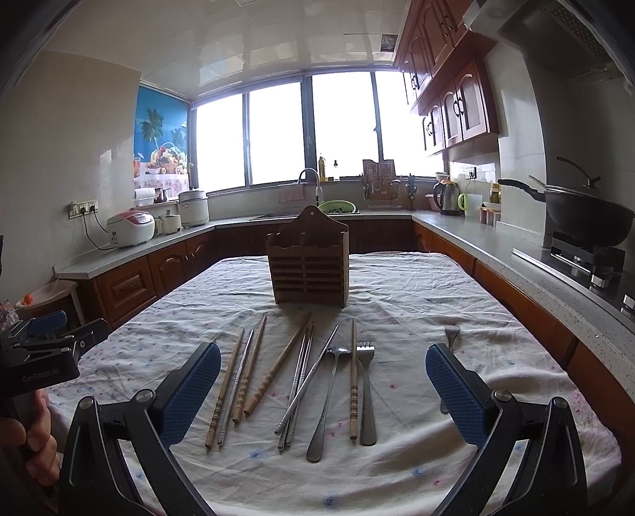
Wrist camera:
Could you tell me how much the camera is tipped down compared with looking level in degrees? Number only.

15

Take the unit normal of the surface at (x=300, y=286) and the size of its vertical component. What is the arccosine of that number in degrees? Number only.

90

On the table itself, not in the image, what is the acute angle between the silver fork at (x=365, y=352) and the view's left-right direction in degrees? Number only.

82

